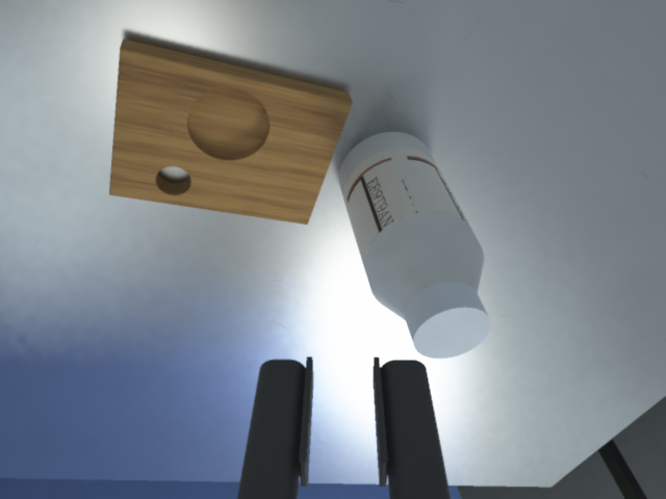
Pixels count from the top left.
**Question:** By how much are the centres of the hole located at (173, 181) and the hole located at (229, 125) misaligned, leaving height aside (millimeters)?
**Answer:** Roughly 39 mm

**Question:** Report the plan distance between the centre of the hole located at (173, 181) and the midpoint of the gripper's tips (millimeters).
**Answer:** Roughly 62 mm

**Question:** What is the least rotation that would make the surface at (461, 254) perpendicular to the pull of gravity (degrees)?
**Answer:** Roughly 61 deg

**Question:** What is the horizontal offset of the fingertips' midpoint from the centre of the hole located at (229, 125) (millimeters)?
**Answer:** Roughly 27 mm

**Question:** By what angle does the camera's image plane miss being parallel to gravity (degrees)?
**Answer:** Roughly 47 deg

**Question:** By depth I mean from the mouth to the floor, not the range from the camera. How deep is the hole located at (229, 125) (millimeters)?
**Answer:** Roughly 5 mm

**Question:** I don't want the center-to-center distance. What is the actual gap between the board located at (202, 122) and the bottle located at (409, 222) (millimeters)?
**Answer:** Roughly 9 mm

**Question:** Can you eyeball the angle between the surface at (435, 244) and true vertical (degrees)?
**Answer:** Roughly 29 deg

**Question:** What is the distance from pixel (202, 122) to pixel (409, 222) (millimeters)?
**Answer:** Roughly 103 mm

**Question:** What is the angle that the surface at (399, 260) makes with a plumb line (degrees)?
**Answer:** Roughly 29 deg

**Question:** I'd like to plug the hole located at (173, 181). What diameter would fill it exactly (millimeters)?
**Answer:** Roughly 16 mm

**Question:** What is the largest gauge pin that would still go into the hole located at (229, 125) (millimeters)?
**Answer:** Roughly 36 mm

